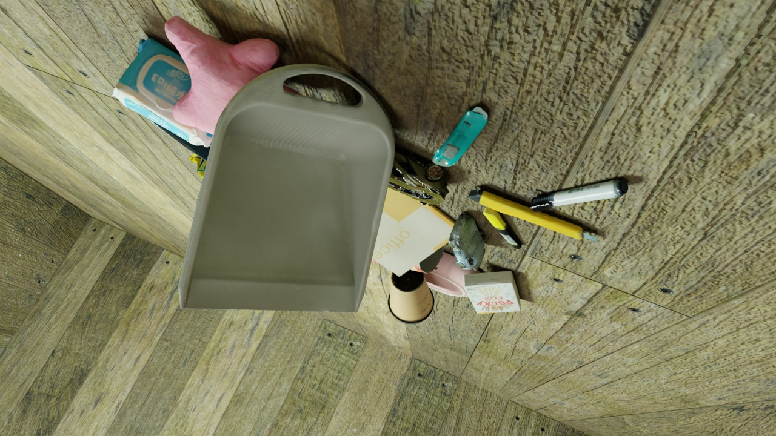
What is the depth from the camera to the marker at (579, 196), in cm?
61.0
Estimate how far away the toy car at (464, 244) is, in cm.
84.1
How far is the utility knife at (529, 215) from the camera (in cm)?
70.3
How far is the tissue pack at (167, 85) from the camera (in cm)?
73.6
